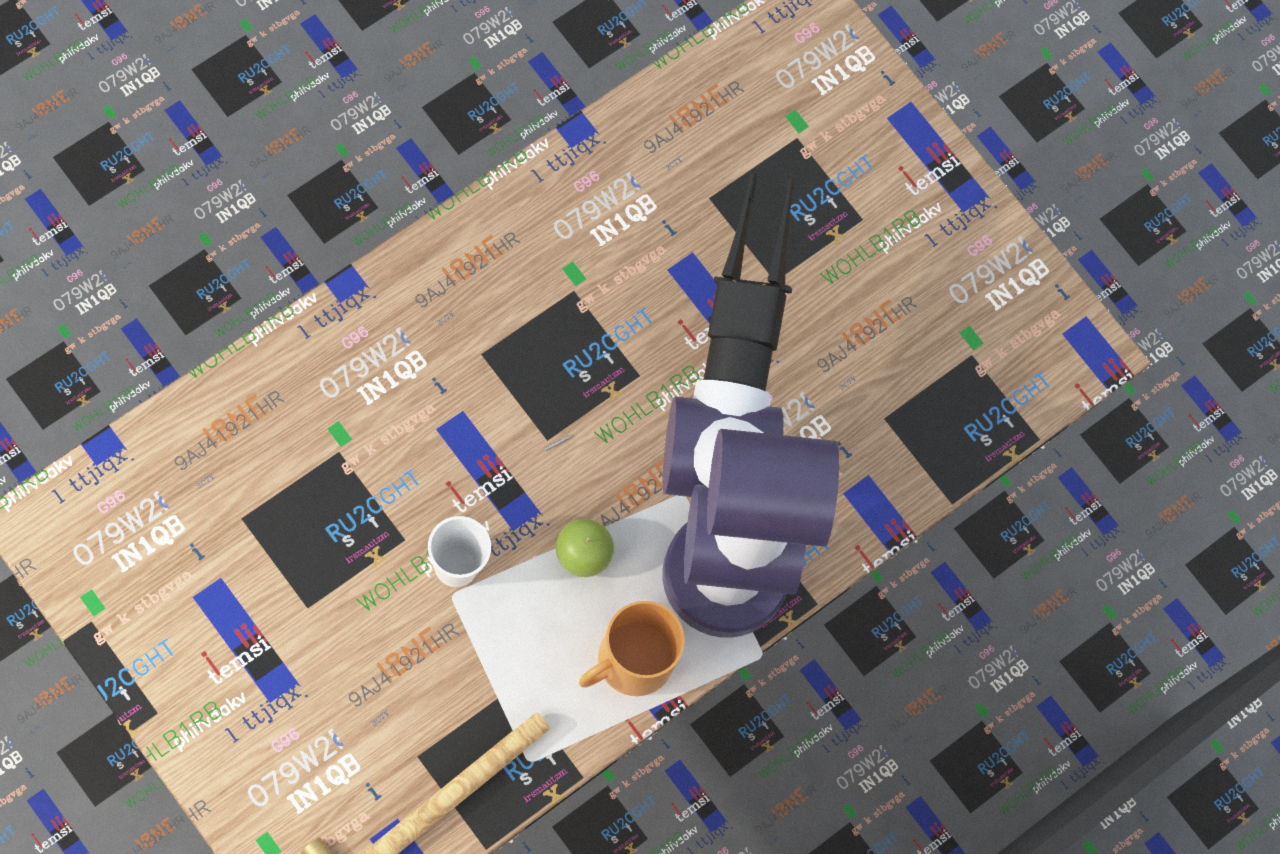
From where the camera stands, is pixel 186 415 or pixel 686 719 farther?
pixel 686 719

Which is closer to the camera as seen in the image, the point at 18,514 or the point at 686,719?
the point at 18,514

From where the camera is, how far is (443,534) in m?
3.16

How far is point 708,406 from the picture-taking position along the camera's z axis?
122.11 inches

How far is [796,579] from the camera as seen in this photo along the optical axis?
303.6 centimetres

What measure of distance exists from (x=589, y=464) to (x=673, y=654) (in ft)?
0.80

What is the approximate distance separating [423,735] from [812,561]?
0.49 meters

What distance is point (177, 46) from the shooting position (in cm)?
415.3

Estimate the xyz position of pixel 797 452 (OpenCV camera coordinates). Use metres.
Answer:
(0.158, 0.026, 2.848)

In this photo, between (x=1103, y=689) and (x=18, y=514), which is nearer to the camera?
(x=18, y=514)

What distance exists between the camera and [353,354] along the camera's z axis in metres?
3.27

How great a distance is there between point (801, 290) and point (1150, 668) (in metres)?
1.01

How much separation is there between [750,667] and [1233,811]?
27.82 inches

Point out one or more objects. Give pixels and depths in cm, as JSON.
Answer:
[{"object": "cup", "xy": [458, 550], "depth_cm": 320.7}]

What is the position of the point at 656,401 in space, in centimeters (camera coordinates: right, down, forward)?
(1.9, -2.9, 328.6)

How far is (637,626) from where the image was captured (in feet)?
10.51

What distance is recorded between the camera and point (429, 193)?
4127 millimetres

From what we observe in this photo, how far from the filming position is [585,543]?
3.17m
